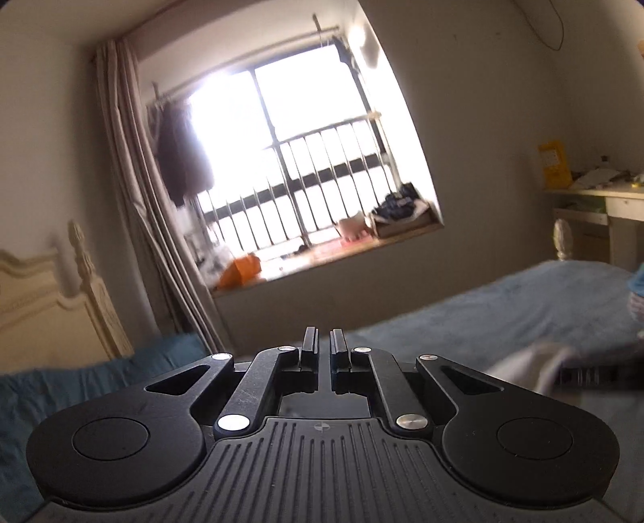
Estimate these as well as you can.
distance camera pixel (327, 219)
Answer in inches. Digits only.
86.3
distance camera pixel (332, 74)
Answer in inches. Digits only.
76.0
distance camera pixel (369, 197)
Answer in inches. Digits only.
84.0
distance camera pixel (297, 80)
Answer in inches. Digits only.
77.2
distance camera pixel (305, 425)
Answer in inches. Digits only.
2.4
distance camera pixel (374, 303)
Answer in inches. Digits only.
63.7
